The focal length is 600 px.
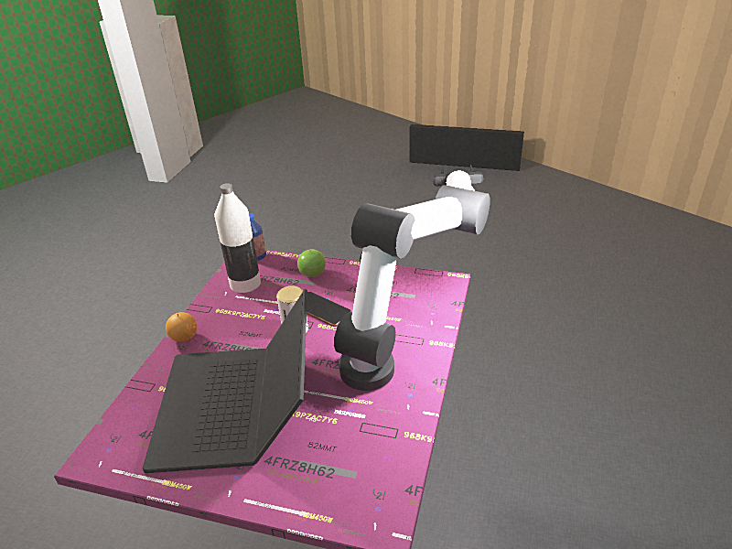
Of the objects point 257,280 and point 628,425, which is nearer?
point 257,280

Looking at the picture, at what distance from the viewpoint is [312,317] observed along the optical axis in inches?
62.73

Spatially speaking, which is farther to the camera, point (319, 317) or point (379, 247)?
point (319, 317)

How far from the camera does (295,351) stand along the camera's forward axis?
49.54 inches

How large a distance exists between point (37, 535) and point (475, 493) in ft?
4.64

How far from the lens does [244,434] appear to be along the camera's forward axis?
1.27 meters

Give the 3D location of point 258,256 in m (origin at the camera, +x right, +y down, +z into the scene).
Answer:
(-0.322, -0.054, 1.814)

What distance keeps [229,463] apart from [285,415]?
7.08 inches

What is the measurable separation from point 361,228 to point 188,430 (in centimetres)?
56.7

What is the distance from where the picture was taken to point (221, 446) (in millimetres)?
1252

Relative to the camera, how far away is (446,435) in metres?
2.19

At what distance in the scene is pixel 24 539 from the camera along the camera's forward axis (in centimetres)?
192.7

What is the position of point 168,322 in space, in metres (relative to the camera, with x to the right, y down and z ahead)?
(-0.491, 0.120, 1.506)

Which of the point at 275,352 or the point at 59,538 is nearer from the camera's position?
the point at 275,352

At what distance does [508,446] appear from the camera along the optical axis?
84.06 inches

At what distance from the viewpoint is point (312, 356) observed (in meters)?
1.48

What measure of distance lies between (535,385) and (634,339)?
52.8cm
